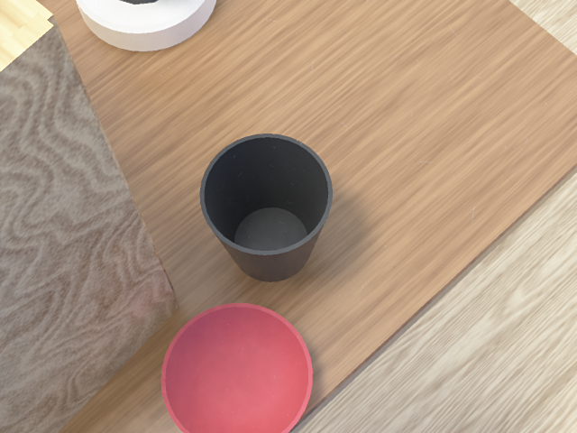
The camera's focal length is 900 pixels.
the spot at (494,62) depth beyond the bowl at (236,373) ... 103 millimetres
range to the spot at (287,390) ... 652 millimetres
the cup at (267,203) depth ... 706 millimetres
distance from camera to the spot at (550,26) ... 1895 millimetres
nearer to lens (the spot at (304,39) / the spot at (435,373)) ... The spot at (304,39)
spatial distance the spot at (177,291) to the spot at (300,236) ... 105 millimetres
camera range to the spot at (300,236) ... 701 millimetres
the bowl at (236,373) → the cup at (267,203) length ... 135 millimetres
